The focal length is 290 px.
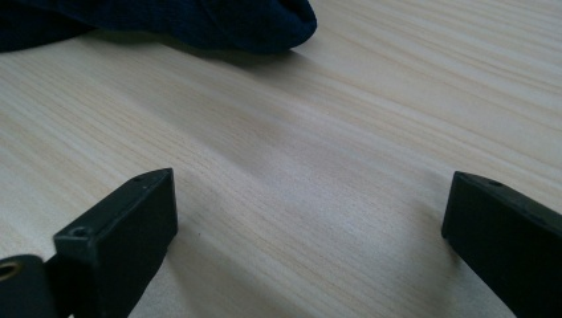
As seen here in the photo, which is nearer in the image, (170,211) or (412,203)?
(170,211)

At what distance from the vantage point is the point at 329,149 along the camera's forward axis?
11.4cm

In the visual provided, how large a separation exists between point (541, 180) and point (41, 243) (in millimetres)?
181

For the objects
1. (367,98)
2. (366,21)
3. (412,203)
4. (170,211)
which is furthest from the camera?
(366,21)

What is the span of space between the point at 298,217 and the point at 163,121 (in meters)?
0.069

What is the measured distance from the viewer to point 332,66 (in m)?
0.134

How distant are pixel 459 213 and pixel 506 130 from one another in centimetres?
6.5

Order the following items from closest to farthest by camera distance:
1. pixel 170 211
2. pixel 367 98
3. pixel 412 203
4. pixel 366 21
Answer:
pixel 170 211 → pixel 412 203 → pixel 367 98 → pixel 366 21

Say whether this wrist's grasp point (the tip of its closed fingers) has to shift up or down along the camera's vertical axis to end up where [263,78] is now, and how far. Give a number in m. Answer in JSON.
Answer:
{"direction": "up", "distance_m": 0.043}

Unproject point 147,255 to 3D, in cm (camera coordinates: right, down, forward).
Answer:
(-3.2, 2.3, 6.8)

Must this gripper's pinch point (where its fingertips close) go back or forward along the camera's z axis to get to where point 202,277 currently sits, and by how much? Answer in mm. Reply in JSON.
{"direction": "back", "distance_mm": 19}

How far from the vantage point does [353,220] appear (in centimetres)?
10.1

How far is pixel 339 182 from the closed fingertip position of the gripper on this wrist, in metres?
0.014

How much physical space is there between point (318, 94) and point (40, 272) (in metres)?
0.108

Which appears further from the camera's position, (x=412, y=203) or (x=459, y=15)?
(x=459, y=15)

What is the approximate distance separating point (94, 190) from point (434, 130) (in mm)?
135

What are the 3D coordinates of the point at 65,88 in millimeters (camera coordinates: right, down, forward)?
(-97, -32, 130)

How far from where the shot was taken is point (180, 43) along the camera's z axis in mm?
142

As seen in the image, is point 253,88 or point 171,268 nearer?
point 171,268

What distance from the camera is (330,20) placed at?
14.8 centimetres

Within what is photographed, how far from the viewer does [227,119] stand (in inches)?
4.75

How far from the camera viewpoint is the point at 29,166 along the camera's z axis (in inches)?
4.40

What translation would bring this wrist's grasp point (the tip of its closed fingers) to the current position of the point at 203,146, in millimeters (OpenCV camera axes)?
(-40, -11, 3)

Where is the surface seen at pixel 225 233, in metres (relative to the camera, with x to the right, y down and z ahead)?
(-0.019, 0.026, 0.100)

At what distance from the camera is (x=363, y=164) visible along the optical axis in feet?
0.363

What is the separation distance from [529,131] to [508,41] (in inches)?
2.10

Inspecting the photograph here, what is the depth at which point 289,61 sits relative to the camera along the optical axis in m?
0.136
